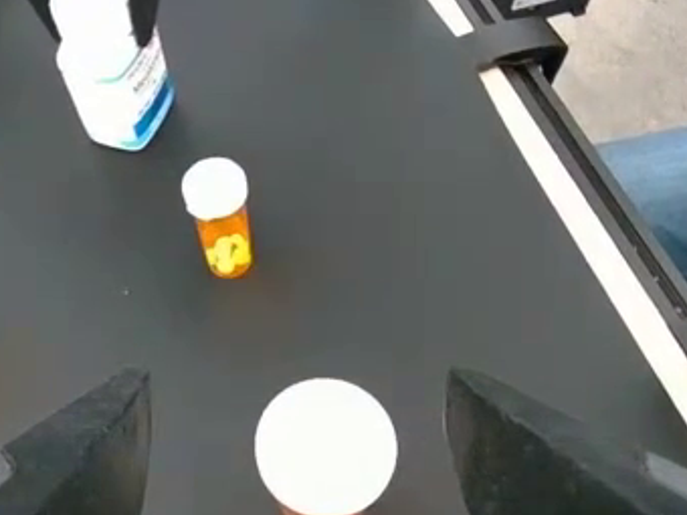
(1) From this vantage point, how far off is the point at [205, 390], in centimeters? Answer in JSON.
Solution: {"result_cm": 28.4}
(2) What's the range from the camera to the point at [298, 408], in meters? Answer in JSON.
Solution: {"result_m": 0.216}
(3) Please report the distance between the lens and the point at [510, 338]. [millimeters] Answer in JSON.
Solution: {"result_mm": 305}
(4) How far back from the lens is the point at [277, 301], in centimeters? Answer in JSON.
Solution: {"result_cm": 30.9}
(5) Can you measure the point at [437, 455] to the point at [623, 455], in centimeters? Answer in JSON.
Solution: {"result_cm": 20.6}
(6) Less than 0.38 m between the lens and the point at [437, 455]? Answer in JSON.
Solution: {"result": true}
